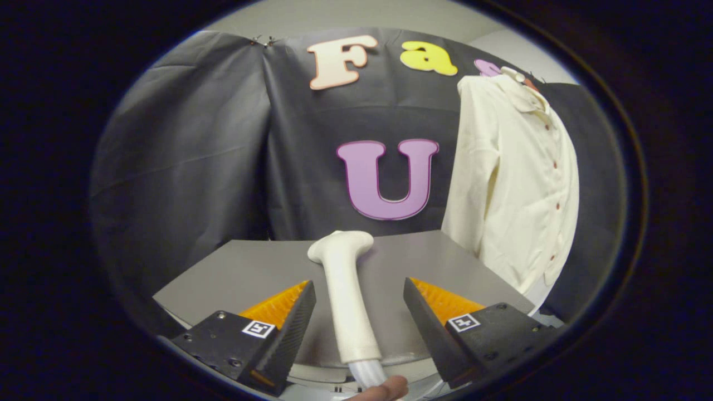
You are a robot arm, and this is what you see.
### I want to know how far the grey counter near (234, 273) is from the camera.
21.5 centimeters

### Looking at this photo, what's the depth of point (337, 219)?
60.0 centimeters

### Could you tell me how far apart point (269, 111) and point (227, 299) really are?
55.0 centimeters

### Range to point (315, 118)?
48.4 centimeters

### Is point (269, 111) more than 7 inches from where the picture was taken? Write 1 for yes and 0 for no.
1

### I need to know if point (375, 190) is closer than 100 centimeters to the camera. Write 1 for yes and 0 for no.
1

